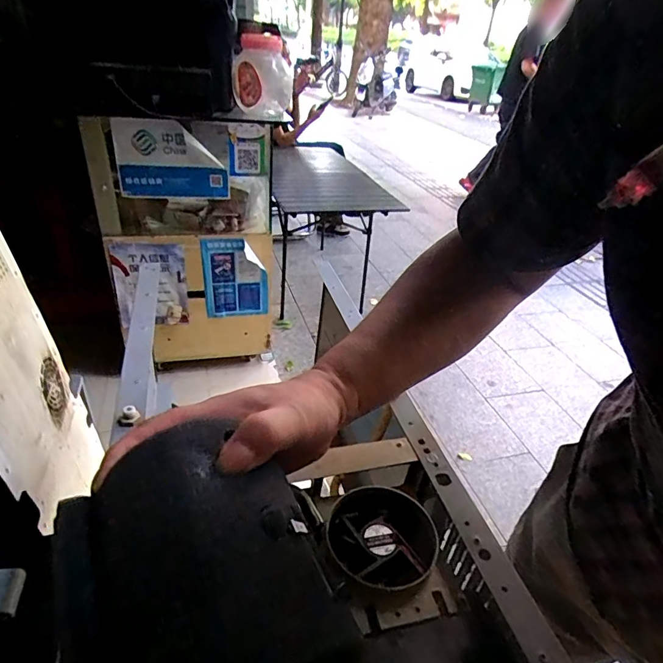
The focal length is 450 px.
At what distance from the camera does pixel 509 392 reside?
188.4 cm

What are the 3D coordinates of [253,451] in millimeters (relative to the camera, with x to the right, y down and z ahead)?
(-44, 67, 253)

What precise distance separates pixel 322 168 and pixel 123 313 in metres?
1.391

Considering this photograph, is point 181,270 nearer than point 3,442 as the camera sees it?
No

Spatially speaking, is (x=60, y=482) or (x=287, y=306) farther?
(x=287, y=306)

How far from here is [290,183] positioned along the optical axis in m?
1.920

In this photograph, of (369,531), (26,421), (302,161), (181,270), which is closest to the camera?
(369,531)

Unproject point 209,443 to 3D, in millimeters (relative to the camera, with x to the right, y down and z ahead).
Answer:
(-69, 63, 256)

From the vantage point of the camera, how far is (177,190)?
129.8 centimetres

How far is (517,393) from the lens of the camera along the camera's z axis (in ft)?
6.190

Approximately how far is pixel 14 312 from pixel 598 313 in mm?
2500

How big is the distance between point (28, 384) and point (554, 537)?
802 millimetres

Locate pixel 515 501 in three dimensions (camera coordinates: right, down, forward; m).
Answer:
(0.588, 0.544, 1.439)

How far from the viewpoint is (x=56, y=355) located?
853 mm

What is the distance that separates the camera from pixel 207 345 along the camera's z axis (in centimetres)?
156.6

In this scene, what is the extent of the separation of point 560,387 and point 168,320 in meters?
1.634

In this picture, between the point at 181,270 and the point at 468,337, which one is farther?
the point at 181,270

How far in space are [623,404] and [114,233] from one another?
4.325ft

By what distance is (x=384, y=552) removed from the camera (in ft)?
1.215

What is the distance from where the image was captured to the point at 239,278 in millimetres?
1452

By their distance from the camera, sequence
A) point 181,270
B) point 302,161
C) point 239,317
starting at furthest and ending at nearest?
point 302,161 → point 239,317 → point 181,270

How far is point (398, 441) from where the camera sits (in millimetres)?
449

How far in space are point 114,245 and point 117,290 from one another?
0.543 feet
